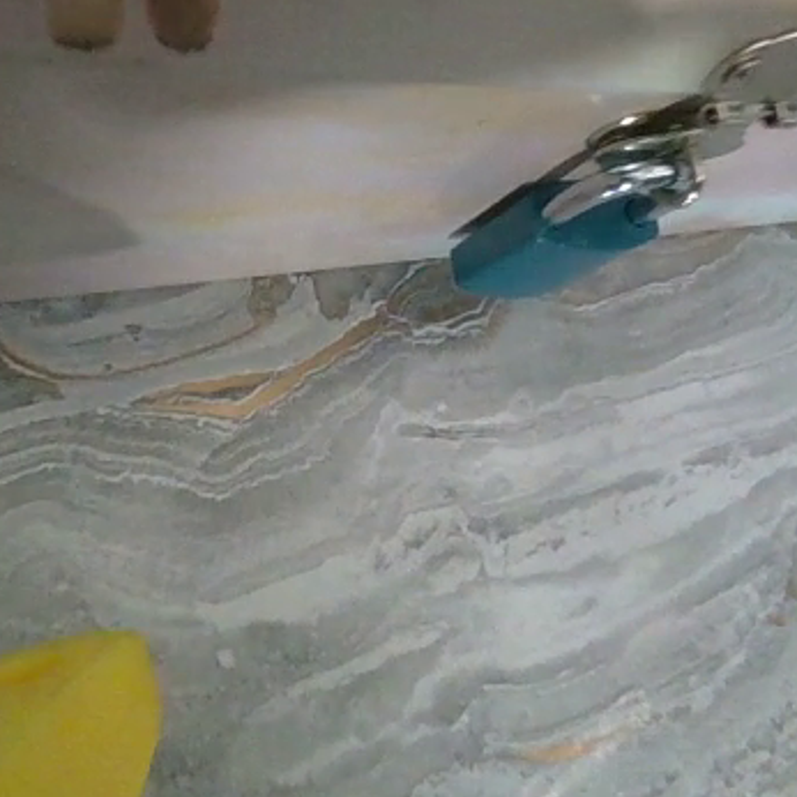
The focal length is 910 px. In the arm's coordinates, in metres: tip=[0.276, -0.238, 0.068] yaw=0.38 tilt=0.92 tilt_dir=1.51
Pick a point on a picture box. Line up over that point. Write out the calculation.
Picture box: at (321, 42)
Going straight down, the gripper lands at: (337, 681)
Gap right in the picture ~ -0.031 m
Gap up in the picture ~ 0.052 m
Picture right, in the arm's axes = (cos(yaw), sin(yaw)) = (cos(0.38), sin(0.38)) = (0.929, 0.371)
Picture up, in the arm's axes = (-sin(yaw), cos(yaw)) = (-0.371, 0.929)
Move = gap right * picture right + gap up * picture up = -0.031 * (0.929, 0.371) + 0.052 * (-0.371, 0.929) = (-0.048, 0.037) m
Goal = tip + move = (0.276, -0.238) + (-0.048, 0.037) = (0.228, -0.201) m
Length of the move = sqrt((-0.048)**2 + 0.037**2) = 0.061 m
Lined up before the move (within 0.02 m)? 0.061 >= 0.02, so no
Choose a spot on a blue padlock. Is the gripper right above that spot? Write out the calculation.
Blue padlock: at (551, 238)
Going straight down, the gripper lands at: (337, 681)
Gap right in the picture ~ 0.016 m
Gap up in the picture ~ 0.061 m
Picture right, in the arm's axes = (cos(yaw), sin(yaw)) = (cos(0.38), sin(0.38)) = (0.929, 0.371)
Picture up, in the arm's axes = (-sin(yaw), cos(yaw)) = (-0.371, 0.929)
Move = gap right * picture right + gap up * picture up = 0.016 * (0.929, 0.371) + 0.061 * (-0.371, 0.929) = (-0.008, 0.063) m
Goal = tip + move = (0.276, -0.238) + (-0.008, 0.063) = (0.268, -0.175) m
Length of the move = sqrt((-0.008)**2 + 0.063**2) = 0.064 m
Lined up (within 0.02 m)? 0.064 >= 0.02, so no
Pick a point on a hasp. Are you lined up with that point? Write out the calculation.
Hasp: at (761, 70)
Going straight down, the gripper lands at: (337, 681)
Gap right in the picture ~ 0.023 m
Gap up in the picture ~ 0.069 m
Picture right, in the arm's axes = (cos(yaw), sin(yaw)) = (cos(0.38), sin(0.38)) = (0.929, 0.371)
Picture up, in the arm's axes = (-sin(yaw), cos(yaw)) = (-0.371, 0.929)
Move = gap right * picture right + gap up * picture up = 0.023 * (0.929, 0.371) + 0.069 * (-0.371, 0.929) = (-0.004, 0.073) m
Goal = tip + move = (0.276, -0.238) + (-0.004, 0.073) = (0.272, -0.165) m
Length of the move = sqrt((-0.004)**2 + 0.073**2) = 0.073 m
Lined up (within 0.02 m)? 0.073 >= 0.02, so no
